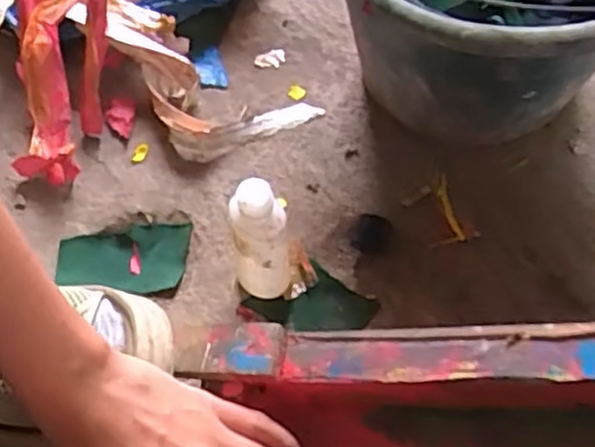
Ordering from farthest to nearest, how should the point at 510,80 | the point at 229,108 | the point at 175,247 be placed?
1. the point at 229,108
2. the point at 175,247
3. the point at 510,80

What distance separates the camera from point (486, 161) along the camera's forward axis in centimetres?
50.5

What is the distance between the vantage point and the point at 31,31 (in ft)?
1.732

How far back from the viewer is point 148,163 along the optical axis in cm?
52.0

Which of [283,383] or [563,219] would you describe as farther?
[563,219]

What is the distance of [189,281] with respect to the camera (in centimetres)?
46.8

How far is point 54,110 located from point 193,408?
30.1 cm

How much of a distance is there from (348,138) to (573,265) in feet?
0.600

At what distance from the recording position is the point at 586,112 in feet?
1.749

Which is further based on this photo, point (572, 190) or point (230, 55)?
point (230, 55)

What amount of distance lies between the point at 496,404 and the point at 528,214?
188 millimetres

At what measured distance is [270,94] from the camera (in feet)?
1.815

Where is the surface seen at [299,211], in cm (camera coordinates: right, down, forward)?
(0.1, -0.9, 49.5)

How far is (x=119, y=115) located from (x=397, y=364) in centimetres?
31.4

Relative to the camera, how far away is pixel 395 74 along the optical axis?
468 mm

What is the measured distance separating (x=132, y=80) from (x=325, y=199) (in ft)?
0.632

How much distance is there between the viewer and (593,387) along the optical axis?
0.307m

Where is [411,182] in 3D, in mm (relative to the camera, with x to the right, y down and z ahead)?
(81, -29, 497)

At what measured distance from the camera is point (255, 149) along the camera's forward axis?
0.526 meters

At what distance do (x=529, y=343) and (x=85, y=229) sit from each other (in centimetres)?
31.6

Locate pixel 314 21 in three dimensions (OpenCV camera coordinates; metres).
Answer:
(0.014, -0.174, 0.595)

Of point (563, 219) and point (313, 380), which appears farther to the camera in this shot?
point (563, 219)

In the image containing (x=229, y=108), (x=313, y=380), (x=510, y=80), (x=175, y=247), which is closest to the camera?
(x=313, y=380)
